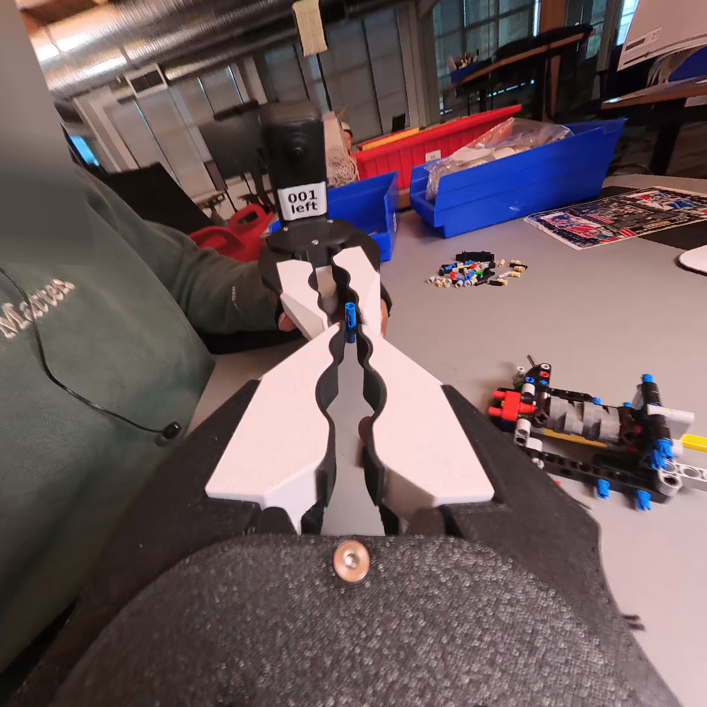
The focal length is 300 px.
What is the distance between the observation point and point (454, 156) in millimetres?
592

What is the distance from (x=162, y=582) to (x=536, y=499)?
0.233 ft

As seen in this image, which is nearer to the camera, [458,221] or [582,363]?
[582,363]

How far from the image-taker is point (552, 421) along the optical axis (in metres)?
0.18

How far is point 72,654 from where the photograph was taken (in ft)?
0.14

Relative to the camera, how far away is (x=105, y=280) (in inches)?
10.48

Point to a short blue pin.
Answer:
[350,314]

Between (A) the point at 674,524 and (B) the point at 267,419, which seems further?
(A) the point at 674,524

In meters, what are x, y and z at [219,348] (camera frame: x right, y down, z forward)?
(-0.188, -0.007, 0.415)

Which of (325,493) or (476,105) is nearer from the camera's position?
(325,493)

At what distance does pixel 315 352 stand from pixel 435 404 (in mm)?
47

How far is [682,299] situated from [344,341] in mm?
328

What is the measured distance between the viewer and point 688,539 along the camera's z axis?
5.42 inches

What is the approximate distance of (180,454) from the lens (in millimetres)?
72

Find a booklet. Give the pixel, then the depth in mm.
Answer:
(619, 222), 406 mm

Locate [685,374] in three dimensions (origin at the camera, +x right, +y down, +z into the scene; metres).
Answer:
(0.228, 0.014, 0.204)

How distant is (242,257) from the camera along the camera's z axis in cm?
92.9

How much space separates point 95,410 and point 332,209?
66.0 centimetres

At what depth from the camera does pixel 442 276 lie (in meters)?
0.42
